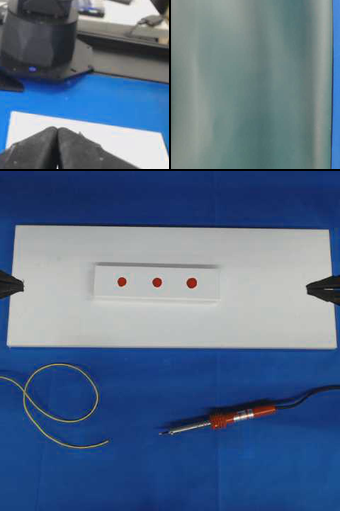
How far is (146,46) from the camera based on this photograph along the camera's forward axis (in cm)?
89.4

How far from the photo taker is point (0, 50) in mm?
717

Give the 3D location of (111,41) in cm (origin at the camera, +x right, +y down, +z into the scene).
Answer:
(5.0, -7.9, 89.6)

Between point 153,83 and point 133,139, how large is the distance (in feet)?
0.619

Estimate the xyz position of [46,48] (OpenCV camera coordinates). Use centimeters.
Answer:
(-5.4, -5.1, 67.6)

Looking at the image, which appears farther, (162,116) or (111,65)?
(111,65)

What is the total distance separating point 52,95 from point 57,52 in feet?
0.210

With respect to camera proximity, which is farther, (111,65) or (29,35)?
(111,65)

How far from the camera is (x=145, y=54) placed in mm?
896

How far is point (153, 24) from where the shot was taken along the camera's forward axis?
109.7 centimetres

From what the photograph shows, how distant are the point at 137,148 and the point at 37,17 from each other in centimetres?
22.2

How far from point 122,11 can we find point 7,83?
534mm

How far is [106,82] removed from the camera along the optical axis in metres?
0.769

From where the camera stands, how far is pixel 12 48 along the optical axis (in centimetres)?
68.8

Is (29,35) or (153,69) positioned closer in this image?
(29,35)

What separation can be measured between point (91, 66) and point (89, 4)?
0.397 m

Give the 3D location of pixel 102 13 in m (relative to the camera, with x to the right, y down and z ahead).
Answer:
(0.039, -0.159, 1.097)

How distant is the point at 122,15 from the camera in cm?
112.6

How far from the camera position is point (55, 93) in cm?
71.1

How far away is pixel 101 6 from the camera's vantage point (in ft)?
3.707

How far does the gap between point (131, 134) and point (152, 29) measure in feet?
1.668
